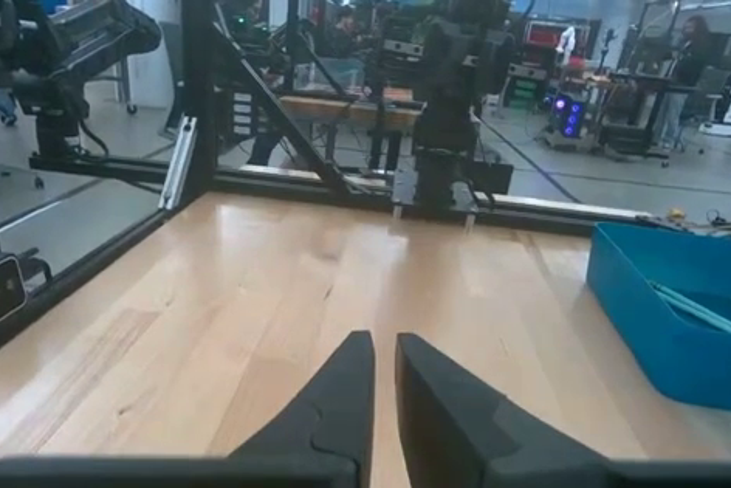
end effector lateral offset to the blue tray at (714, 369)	27.0 centimetres right
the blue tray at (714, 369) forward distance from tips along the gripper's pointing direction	22.6 centimetres
